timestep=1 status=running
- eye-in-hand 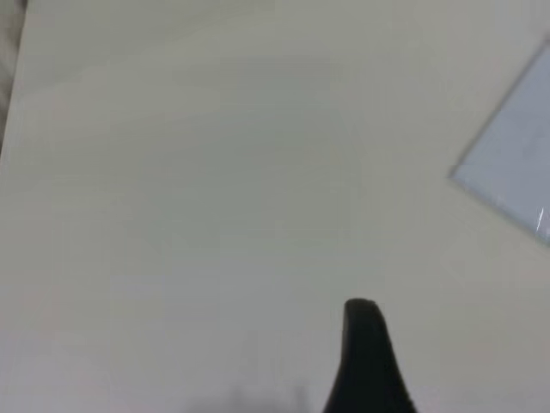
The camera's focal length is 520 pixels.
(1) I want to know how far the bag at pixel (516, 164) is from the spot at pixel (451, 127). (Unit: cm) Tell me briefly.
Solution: Best guess: 8 cm.
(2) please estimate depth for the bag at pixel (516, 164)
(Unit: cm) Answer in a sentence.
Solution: The camera is 59 cm from the bag at pixel (516, 164).
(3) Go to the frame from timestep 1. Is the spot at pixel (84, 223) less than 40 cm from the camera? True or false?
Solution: False
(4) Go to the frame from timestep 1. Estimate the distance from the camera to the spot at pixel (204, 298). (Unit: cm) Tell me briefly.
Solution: 54 cm.
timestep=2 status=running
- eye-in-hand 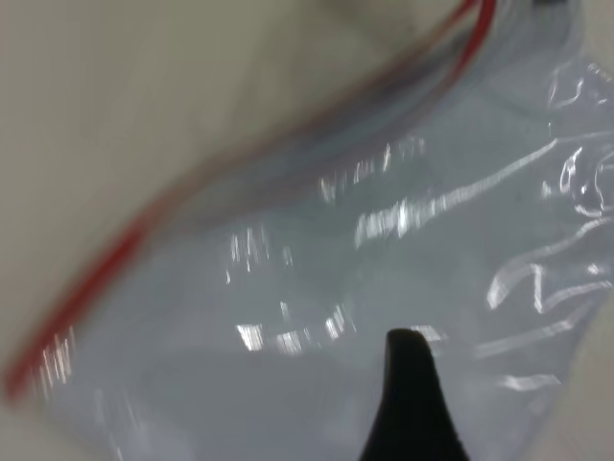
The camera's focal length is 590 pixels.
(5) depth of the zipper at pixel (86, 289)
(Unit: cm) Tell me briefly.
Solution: 30 cm or so.
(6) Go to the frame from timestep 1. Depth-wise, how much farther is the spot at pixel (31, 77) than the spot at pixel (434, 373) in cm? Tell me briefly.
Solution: 11 cm, approximately.
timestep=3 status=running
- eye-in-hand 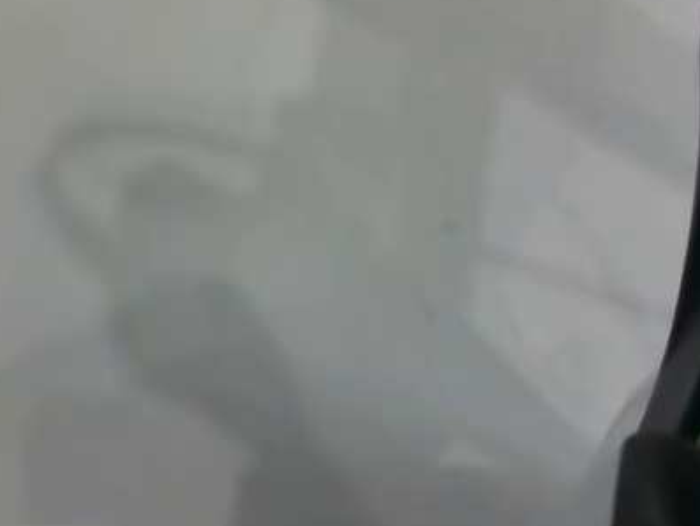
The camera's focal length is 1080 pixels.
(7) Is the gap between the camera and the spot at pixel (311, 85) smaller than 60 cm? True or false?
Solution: True
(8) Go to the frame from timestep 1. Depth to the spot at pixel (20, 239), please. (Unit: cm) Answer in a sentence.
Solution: That's 56 cm.
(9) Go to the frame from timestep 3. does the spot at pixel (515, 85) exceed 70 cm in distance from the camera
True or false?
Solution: False
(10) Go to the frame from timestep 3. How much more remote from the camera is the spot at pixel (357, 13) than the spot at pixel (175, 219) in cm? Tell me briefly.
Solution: Just about 6 cm.
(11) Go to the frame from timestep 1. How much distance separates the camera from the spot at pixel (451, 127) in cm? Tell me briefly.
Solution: Depth: 61 cm.
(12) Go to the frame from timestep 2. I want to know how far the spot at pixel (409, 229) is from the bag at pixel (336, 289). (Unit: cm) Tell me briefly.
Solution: ~5 cm
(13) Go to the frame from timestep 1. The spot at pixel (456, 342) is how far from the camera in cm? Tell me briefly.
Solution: Approximately 53 cm.
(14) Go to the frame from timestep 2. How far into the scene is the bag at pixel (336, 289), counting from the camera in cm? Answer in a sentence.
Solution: The depth is 31 cm.
